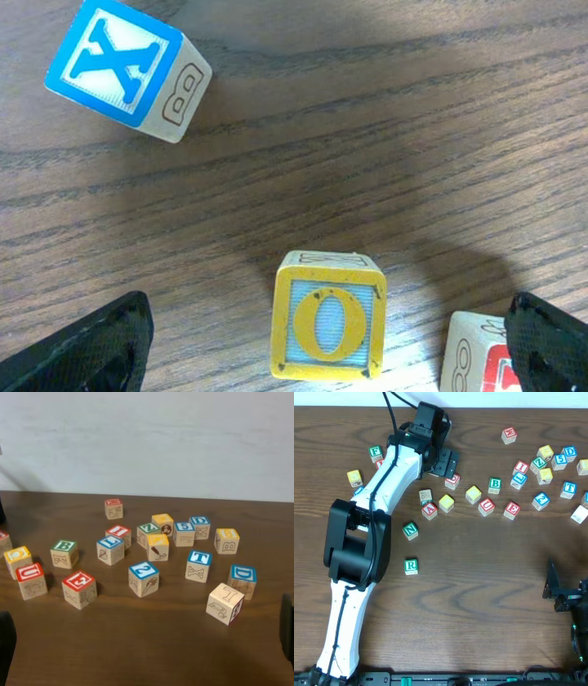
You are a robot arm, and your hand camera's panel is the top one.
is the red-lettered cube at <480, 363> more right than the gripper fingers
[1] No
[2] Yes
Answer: 2
